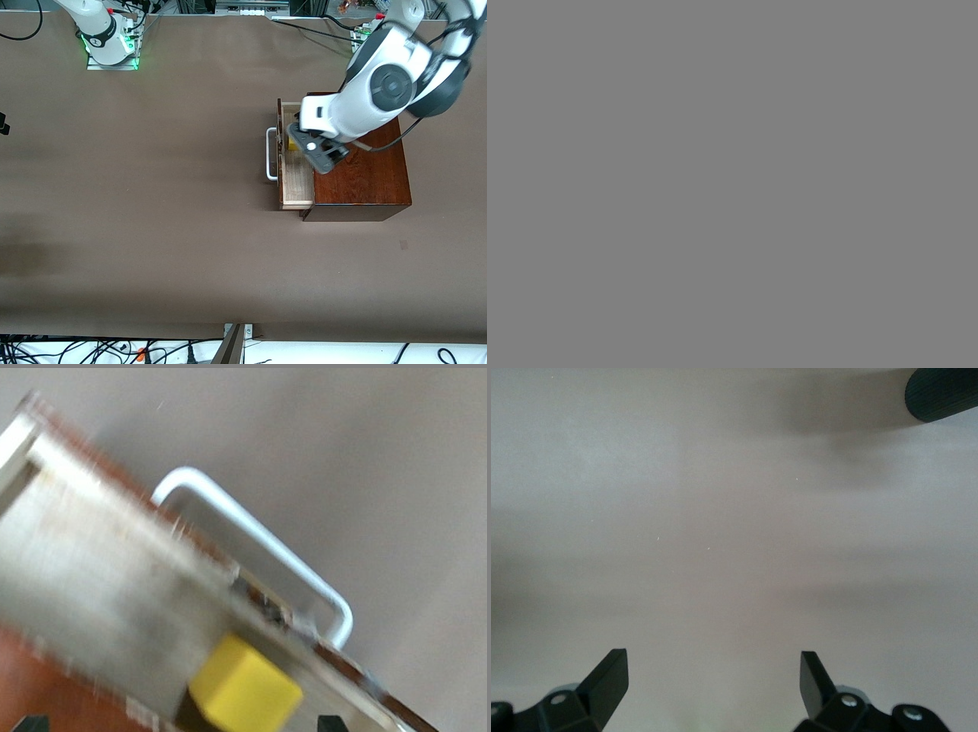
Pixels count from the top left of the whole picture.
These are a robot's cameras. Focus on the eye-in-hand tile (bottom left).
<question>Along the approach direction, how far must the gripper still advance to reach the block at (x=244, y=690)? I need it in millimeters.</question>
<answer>118 mm.</answer>
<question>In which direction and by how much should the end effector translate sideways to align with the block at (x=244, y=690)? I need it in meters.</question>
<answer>Right: 0.030 m.</answer>
